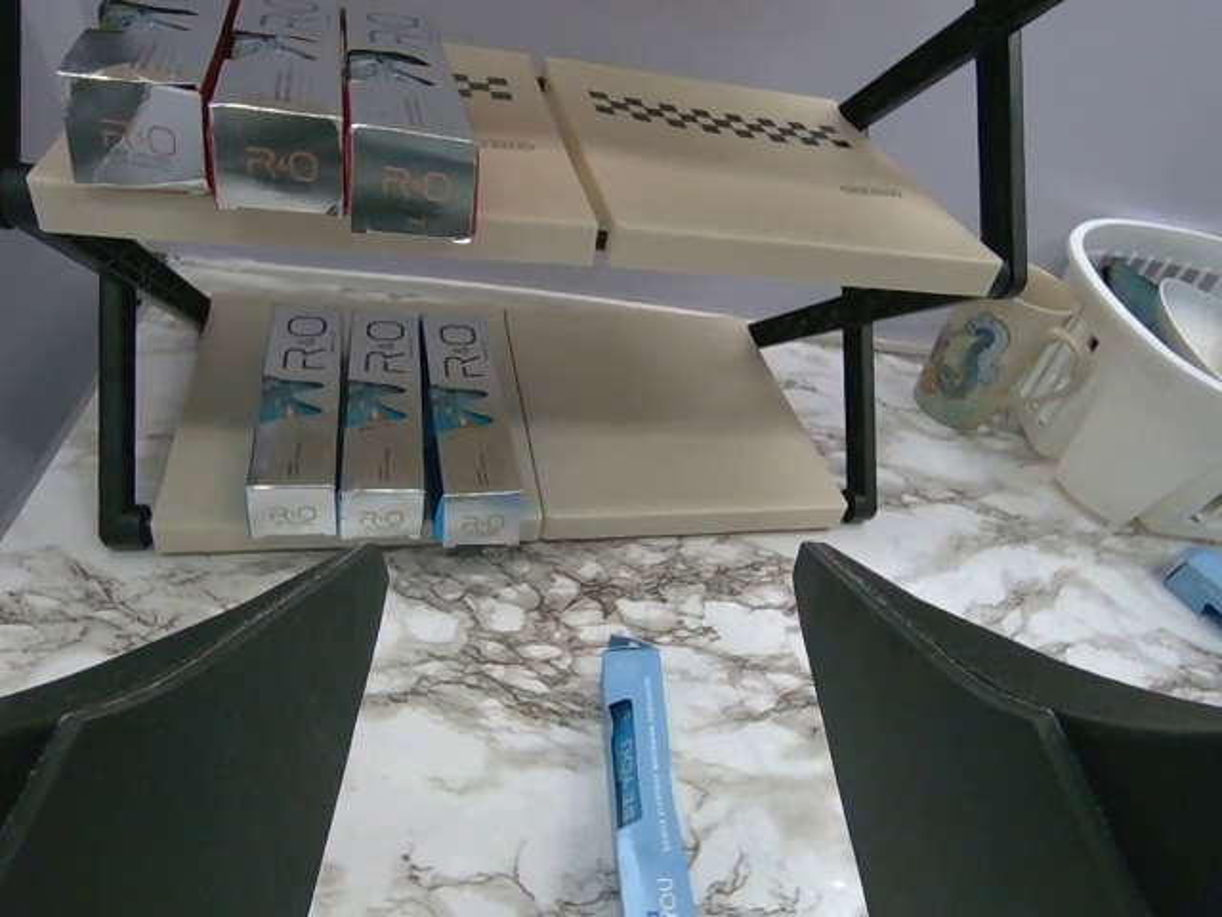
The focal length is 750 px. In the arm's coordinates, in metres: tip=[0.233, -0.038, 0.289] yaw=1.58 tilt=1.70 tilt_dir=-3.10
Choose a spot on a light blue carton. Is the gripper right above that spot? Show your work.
Light blue carton: pixel (652, 860)
Going straight down, the gripper lands: below the picture
Error right in the picture: about 0.069 m
Error up in the picture: about 0.031 m
Picture right, in the arm's axes = (cos(yaw), sin(yaw)) = (cos(1.58), sin(1.58)) = (-0.009, 1.000)
Picture up, in the arm's axes = (-sin(yaw), cos(yaw)) = (-1.000, -0.009)
Move = error right * picture right + error up * picture up = 0.069 * (-0.009, 1.000) + 0.031 * (-1.000, -0.009) = (-0.032, 0.069) m
Target = tip + move = (0.233, -0.038) + (-0.032, 0.069) = (0.201, 0.031) m
Length of the move = sqrt((-0.032)^2 + 0.069^2) = 0.076 m
Lined up (within 0.02 m)? 0.076 >= 0.02, so no
